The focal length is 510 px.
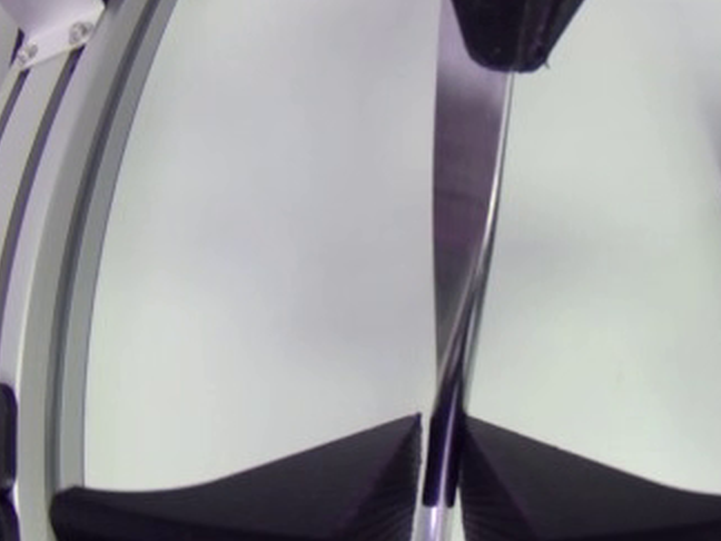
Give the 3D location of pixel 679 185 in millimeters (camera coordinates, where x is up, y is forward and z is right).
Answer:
(35, 169, 124)

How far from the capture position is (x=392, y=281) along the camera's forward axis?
0.176 meters

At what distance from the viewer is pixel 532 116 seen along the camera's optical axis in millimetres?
190

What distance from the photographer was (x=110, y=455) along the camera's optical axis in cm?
17.3

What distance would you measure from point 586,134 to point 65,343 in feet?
0.734

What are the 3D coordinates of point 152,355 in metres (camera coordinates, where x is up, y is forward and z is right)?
(-0.031, 0.184, -0.082)

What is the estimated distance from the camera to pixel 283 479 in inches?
2.35

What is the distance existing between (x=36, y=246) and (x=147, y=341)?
2.32 inches

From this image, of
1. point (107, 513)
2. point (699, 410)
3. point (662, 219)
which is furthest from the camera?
point (662, 219)

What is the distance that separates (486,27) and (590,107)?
0.482 feet

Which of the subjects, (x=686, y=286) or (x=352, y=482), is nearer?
(x=352, y=482)

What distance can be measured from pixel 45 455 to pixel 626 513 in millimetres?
190

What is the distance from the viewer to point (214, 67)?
23.1 centimetres

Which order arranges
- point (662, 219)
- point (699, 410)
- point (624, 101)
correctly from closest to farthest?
point (699, 410) → point (662, 219) → point (624, 101)

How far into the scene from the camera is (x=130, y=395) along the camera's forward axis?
0.180 m

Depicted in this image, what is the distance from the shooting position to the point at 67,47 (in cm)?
20.3

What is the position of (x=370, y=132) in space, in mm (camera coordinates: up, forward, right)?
(56, 200, 3)

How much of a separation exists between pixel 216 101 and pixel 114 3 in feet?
0.279

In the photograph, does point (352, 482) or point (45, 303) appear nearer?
point (352, 482)

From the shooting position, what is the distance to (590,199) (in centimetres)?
17.4

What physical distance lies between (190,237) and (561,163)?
150mm

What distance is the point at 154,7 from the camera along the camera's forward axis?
0.237 meters

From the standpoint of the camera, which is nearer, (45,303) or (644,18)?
(45,303)
